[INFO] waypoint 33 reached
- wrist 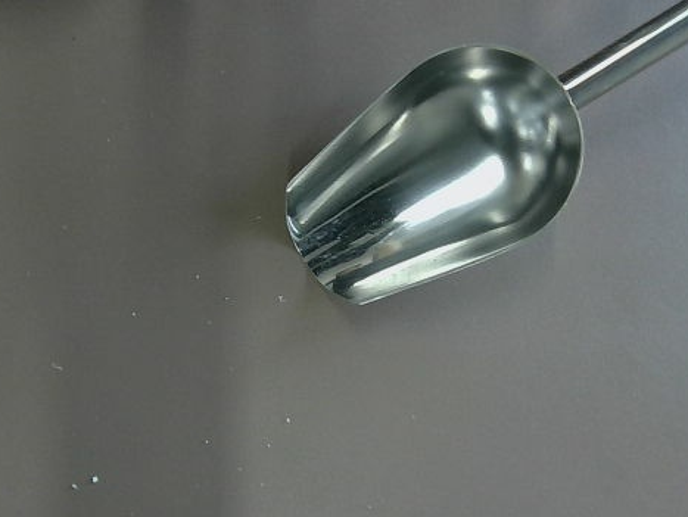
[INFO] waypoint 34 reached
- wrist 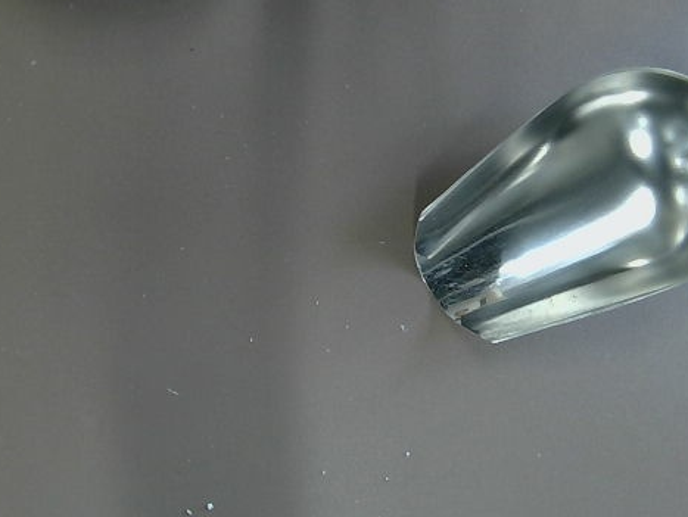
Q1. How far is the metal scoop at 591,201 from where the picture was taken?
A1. 30.2 centimeters

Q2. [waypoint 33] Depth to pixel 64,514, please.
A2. 35.1 centimeters

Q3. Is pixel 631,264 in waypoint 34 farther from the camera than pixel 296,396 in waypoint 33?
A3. No

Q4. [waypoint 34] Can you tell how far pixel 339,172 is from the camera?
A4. 33.4 centimeters

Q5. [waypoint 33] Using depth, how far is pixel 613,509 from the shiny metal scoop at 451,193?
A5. 18.9 centimeters

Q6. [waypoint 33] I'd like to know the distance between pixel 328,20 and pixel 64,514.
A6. 28.9 centimeters

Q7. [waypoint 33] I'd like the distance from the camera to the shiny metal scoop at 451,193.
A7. 32.8 centimeters

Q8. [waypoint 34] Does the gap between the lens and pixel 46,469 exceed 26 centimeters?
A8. Yes

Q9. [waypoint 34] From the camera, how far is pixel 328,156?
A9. 33.4 centimeters

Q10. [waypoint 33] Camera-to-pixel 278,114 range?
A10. 35.5 centimeters

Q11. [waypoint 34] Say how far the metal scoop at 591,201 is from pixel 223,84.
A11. 18.2 centimeters

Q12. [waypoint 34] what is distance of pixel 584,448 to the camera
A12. 33.6 centimeters

